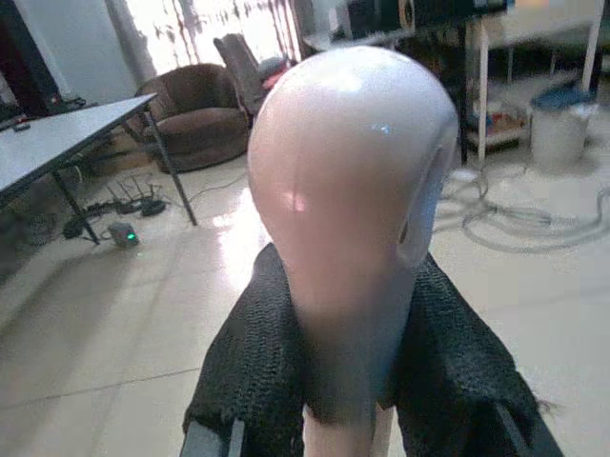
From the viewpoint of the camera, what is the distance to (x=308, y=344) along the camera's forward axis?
0.066 m

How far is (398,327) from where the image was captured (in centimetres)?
6.5

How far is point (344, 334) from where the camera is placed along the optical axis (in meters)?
0.062

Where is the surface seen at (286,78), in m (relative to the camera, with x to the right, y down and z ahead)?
(-0.005, -0.030, 0.076)

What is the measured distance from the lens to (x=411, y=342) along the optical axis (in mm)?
74

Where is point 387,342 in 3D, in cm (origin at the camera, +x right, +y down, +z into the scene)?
(1.3, 1.9, 6.5)

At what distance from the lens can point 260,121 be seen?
0.074 meters

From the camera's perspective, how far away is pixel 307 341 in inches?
2.58

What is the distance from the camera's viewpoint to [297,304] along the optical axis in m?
0.064

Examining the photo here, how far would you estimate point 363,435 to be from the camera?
8.5 cm

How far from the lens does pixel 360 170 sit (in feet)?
0.211

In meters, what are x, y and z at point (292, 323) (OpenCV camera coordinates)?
(-0.003, 0.016, 0.067)
